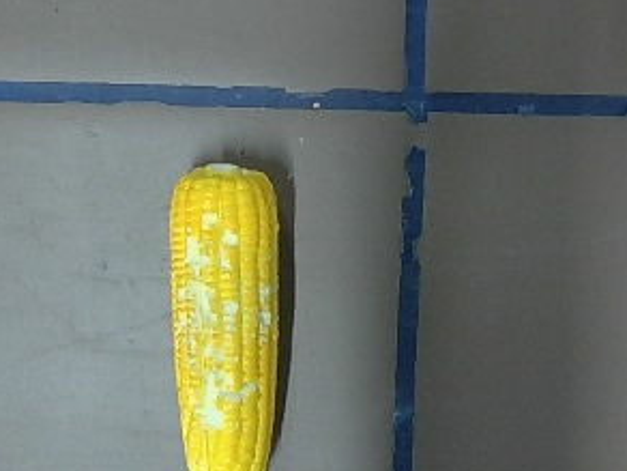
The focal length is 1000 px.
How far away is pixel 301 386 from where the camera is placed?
56.6cm

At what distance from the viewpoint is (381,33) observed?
1.735 feet

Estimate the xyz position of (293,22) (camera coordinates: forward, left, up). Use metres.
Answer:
(0.528, 0.011, 0.114)

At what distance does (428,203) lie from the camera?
54.6 centimetres

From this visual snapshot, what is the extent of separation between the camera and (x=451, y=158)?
1.777 ft

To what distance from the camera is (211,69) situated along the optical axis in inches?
20.95

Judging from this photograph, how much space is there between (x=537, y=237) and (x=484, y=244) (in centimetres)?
2.9

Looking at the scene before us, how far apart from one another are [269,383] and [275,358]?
14mm

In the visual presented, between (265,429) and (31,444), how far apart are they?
0.468ft

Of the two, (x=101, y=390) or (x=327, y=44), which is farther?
(x=101, y=390)

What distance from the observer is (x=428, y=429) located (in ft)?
1.87

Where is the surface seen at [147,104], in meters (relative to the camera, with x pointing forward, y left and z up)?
(0.535, 0.091, 0.071)

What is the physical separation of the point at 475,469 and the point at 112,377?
0.693 feet

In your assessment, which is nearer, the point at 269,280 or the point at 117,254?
the point at 269,280

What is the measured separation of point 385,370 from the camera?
0.56m

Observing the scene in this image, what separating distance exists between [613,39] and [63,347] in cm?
34.4

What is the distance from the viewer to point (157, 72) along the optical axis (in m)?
0.53

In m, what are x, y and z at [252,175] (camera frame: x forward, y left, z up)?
(0.511, 0.032, 0.031)

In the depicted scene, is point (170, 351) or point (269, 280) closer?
point (269, 280)

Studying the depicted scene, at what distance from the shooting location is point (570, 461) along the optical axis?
57.4cm

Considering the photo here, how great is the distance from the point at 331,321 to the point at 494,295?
0.298 feet
